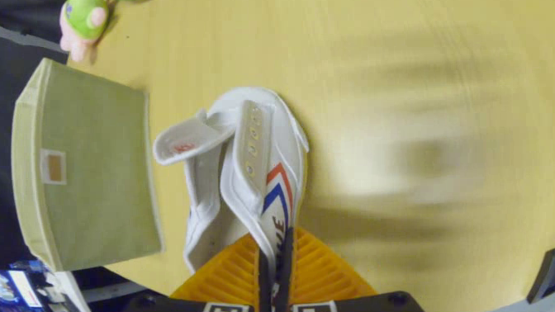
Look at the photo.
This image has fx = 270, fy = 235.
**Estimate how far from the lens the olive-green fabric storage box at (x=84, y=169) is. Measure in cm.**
24.4 centimeters

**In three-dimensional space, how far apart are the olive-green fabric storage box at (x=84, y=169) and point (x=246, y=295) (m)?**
0.261 meters

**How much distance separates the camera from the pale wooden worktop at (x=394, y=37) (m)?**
0.216 meters

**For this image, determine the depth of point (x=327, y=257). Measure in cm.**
11.5 centimeters

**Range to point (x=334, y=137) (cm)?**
24.4 centimeters

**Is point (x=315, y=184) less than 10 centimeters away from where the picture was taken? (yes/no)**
no

